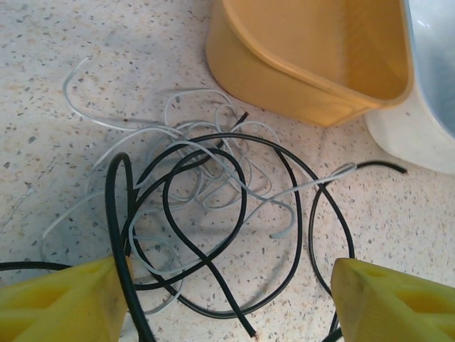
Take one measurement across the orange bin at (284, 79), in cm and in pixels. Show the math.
Real size ≈ 15.9 cm
Opposite edges: (207, 63), (411, 63)
Size in pixels = 411 − 207 = 204 px
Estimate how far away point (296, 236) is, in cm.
20.8
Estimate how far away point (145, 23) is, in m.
0.211
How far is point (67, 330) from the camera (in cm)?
6.2
